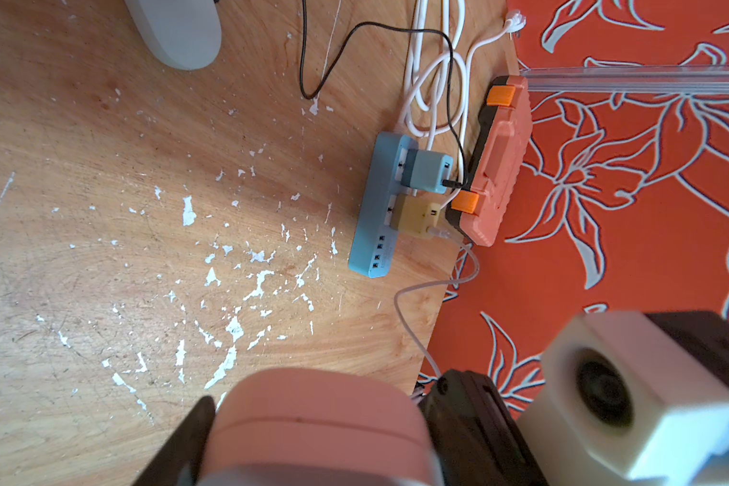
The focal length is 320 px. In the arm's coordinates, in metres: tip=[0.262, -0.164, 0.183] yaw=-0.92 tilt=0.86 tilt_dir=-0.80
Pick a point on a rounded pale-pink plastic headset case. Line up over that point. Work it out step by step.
Rounded pale-pink plastic headset case: pixel (317, 445)
Where the gripper would land: (115, 249)
Gap right in the picture ≈ -0.018 m (measured in the arm's xy plane; from this camera angle, the point appears right of the landing spot)
Gap up in the picture ≈ 0.020 m (measured in the arm's xy plane; from this camera angle, the point appears below the landing spot)
Picture right, in the arm's axes = (cos(yaw), sin(yaw)) = (cos(-0.92), sin(-0.92)) = (0.606, -0.796)
Picture up, in the arm's axes = (-sin(yaw), cos(yaw)) = (0.796, 0.606)
Move = gap right × picture right + gap up × picture up = -0.018 × (0.606, -0.796) + 0.020 × (0.796, 0.606) = (0.005, 0.026) m
Target = tip + move = (0.262, -0.164) + (0.005, 0.026) = (0.267, -0.138) m
Length of the move = √(0.005² + 0.026²) = 0.026 m
Already lined up (within 0.02 m)? 0.026 ≥ 0.02, so no
